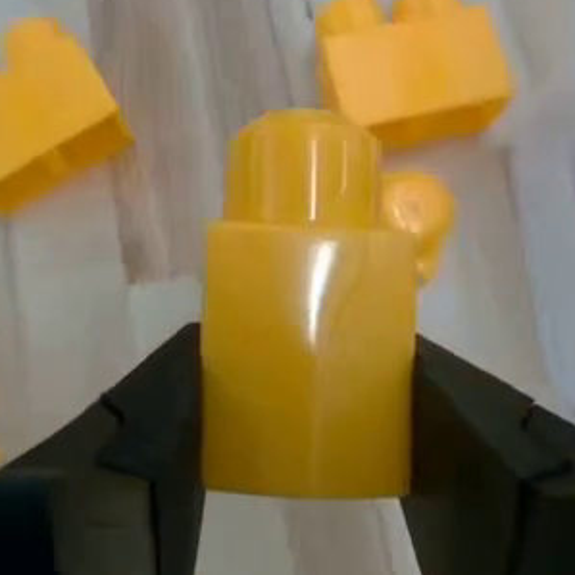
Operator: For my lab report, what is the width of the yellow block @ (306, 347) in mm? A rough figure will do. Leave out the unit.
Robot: 31
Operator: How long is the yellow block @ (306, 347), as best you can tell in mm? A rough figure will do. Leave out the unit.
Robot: 57
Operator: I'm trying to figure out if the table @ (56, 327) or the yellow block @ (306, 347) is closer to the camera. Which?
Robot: yellow block
